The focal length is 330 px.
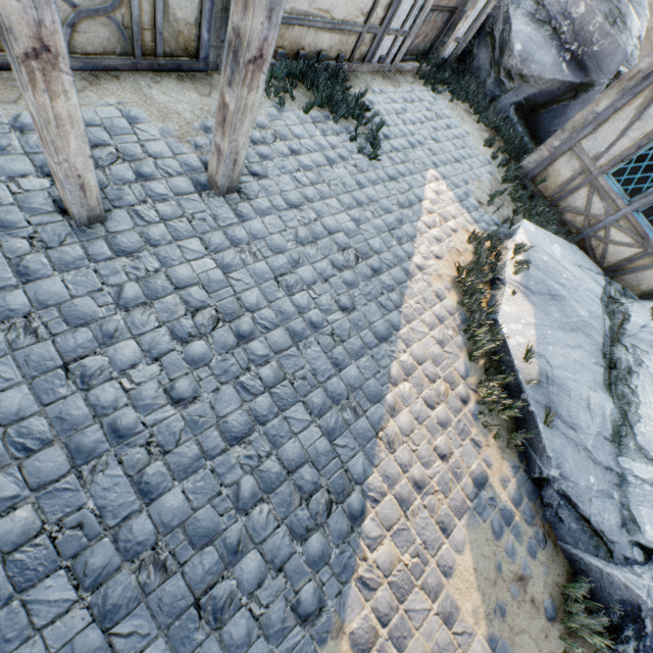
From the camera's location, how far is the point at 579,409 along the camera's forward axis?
14.0 ft

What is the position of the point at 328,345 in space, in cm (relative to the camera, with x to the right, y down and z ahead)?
(2, 21, 357)

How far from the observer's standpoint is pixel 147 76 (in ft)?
12.8

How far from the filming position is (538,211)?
6699 millimetres

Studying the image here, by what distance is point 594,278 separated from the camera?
6.09 metres

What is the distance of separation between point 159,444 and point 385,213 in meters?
4.04

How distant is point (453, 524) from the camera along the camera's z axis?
11.2ft

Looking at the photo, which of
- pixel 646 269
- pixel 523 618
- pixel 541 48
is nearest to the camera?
pixel 523 618

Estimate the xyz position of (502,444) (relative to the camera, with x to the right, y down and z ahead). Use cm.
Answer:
(221, 148, 410)

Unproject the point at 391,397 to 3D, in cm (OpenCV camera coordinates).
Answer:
(73, 80, 366)

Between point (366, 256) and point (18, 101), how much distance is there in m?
3.89

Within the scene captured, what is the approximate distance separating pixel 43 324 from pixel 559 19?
410 inches

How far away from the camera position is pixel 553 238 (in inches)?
244

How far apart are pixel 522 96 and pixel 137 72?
7.88 meters

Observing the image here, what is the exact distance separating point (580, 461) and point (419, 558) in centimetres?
239

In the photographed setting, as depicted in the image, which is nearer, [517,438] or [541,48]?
[517,438]

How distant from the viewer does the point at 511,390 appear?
14.4 ft

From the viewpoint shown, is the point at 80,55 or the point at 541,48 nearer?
the point at 80,55

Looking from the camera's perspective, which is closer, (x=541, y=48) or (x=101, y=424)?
(x=101, y=424)

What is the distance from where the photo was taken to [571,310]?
5.14m

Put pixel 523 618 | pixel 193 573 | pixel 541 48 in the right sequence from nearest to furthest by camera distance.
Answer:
pixel 193 573, pixel 523 618, pixel 541 48

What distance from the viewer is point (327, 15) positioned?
4.68 meters

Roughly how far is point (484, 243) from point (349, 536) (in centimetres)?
456
